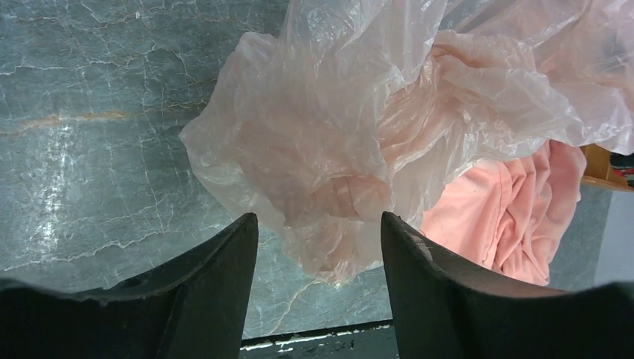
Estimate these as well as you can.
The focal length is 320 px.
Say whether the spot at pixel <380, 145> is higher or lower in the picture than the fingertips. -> Higher.
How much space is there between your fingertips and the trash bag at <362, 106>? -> Roughly 5.6 cm.
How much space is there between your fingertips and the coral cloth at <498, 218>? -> Roughly 33.8 cm.
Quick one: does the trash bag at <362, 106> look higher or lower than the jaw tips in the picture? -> Higher.
